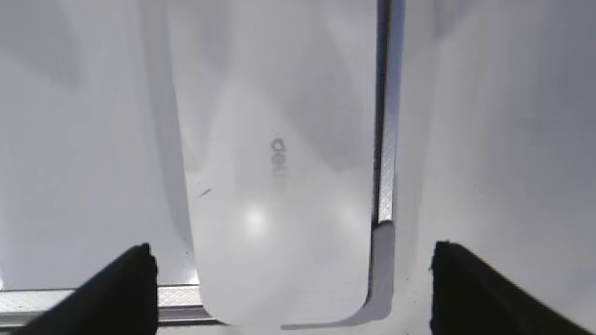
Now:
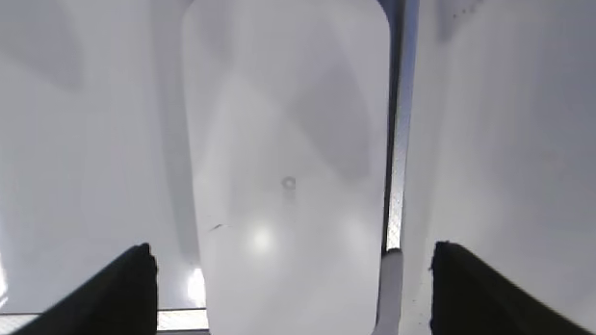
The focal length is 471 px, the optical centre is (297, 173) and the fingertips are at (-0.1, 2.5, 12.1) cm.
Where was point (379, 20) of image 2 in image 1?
out of view
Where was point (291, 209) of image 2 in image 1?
[281, 190]
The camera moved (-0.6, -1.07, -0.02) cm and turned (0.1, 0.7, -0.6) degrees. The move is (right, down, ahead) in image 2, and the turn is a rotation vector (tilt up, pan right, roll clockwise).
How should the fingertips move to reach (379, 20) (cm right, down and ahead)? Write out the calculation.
In image 1: out of view, so can't triangulate
Depth by eye ≈ 14.3 cm
Right of the camera = (x - centre x) × depth / focal length = (379 - 297) × 14.3 / 471 = 2.5 cm
Down from the camera = (y - centre y) × depth / focal length = (20 - 173) × 14.3 / 471 = -4.6 cm
Offset = (right, down, depth) - fingertips = (2.5, -4.6, 14.3) - (-0.1, 2.5, 12.1) = (2.6, -7.1, 2.2) cm
Between the fingers? no
